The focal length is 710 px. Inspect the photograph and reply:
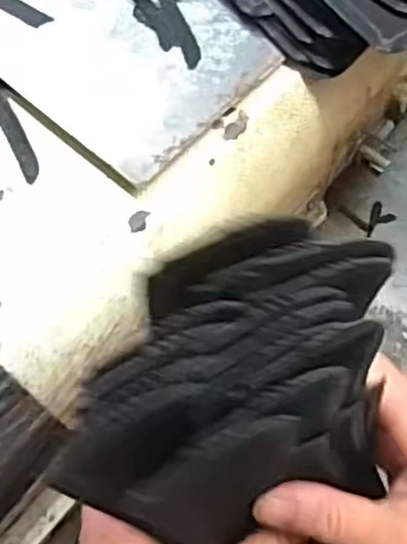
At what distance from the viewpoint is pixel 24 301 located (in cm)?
33.2

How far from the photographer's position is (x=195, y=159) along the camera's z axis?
1.165 ft

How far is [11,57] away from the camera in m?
0.373

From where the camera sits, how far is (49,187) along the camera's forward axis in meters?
0.352

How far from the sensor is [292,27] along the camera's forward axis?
36.5 centimetres

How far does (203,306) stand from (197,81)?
0.195m

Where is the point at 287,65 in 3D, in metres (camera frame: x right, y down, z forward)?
(0.046, -0.112, 0.373)

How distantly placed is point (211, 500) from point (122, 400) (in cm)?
11.2

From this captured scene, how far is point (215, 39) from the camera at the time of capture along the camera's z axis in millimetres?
375

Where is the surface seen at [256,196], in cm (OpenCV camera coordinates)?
(2.8, -4.1, 37.4)

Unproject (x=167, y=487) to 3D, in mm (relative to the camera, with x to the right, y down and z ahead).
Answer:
(-9, 58, 204)

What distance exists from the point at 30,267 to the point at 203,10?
0.171 meters

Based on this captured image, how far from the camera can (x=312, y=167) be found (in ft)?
1.329

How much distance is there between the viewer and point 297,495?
0.928 feet

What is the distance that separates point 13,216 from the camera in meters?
0.346

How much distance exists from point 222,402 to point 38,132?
210mm
